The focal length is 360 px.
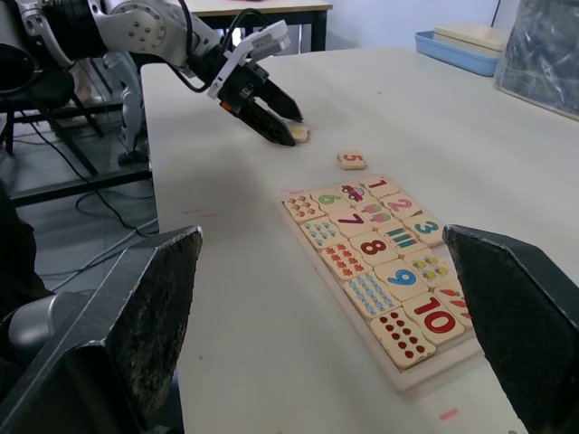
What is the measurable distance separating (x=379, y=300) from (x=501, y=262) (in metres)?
0.178

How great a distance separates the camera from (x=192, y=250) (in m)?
0.094

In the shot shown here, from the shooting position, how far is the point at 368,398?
196mm

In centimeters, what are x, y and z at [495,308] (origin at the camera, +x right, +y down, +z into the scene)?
(4.6, 2.1, 7.8)

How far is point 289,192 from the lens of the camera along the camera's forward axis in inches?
14.13

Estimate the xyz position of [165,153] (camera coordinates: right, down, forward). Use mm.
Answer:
(-150, -75, 425)

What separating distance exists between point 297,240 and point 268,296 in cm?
6.2

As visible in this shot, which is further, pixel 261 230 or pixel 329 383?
pixel 261 230

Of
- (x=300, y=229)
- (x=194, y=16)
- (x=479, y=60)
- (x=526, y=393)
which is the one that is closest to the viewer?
(x=526, y=393)

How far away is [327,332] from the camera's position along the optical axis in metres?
0.230

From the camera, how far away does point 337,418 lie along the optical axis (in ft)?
0.618

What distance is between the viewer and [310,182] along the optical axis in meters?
0.373

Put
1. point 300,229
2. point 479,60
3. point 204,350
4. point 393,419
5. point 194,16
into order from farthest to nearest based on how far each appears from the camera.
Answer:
point 479,60, point 194,16, point 300,229, point 204,350, point 393,419

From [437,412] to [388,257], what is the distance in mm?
116

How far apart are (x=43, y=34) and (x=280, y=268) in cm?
32.1

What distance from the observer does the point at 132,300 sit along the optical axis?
6.1cm

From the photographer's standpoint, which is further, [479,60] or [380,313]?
[479,60]

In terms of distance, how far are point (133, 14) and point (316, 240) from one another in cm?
29.1

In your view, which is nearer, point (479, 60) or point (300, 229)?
point (300, 229)

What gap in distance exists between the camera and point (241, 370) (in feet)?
0.688

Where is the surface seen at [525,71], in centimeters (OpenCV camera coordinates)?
(36.8, -22.5, 54.6)

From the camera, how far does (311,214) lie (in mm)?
323

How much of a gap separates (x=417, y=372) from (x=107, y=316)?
19.8 centimetres
